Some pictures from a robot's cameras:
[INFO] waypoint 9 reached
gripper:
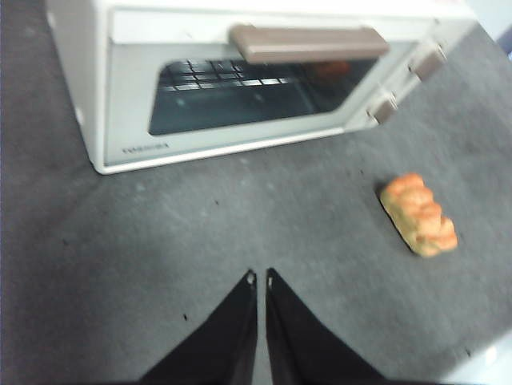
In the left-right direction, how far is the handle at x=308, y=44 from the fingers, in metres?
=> 0.032 m to the right
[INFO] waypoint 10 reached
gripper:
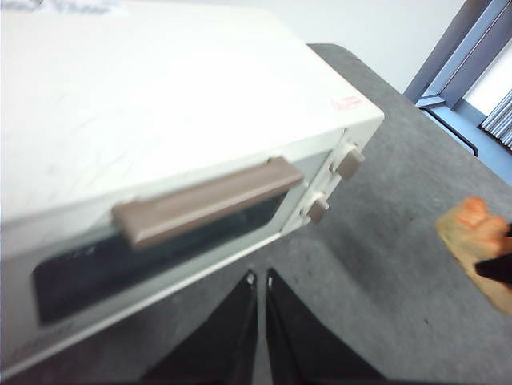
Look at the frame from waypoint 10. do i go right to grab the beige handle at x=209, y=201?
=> no
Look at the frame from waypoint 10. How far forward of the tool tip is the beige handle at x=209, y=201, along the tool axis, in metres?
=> 0.090 m
